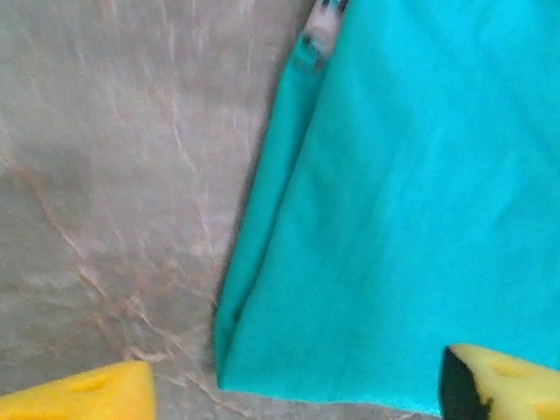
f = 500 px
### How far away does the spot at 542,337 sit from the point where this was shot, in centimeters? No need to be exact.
20 cm

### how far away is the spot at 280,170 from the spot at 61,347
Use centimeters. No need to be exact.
8 cm

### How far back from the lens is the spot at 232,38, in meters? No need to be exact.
0.16 m

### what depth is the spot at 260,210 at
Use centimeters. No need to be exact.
16 cm

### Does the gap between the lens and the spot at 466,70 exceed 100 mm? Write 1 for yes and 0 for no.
1

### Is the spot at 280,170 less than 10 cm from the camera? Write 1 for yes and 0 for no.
0

